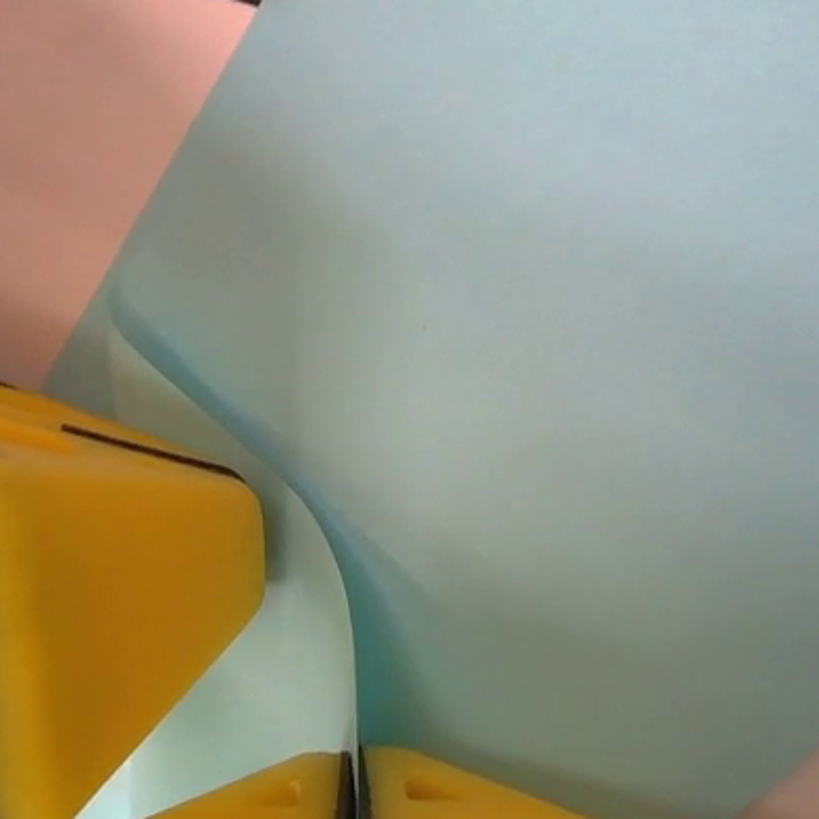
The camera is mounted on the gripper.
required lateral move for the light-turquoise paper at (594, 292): right
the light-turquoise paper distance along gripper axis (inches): 0.6
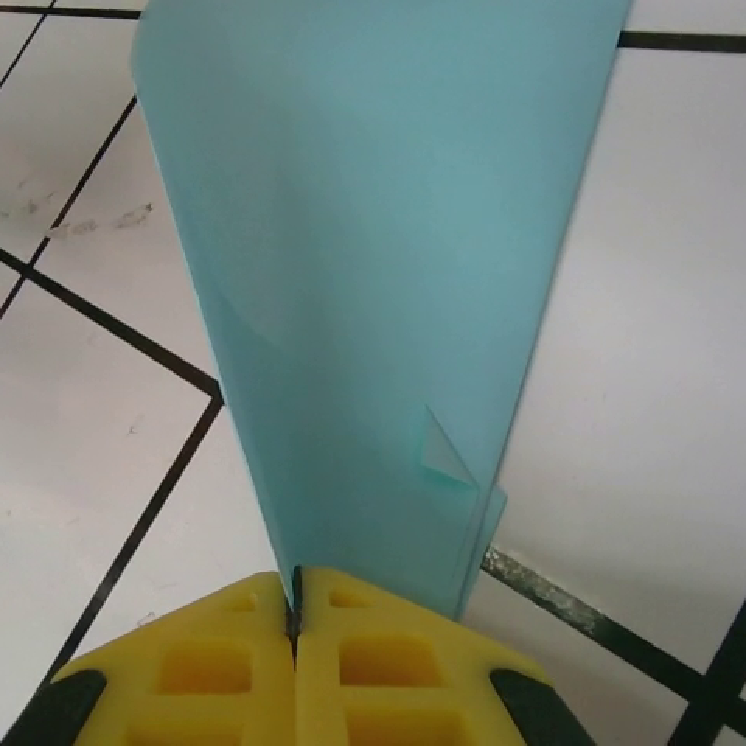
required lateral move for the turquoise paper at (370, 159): right
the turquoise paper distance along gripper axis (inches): 3.1
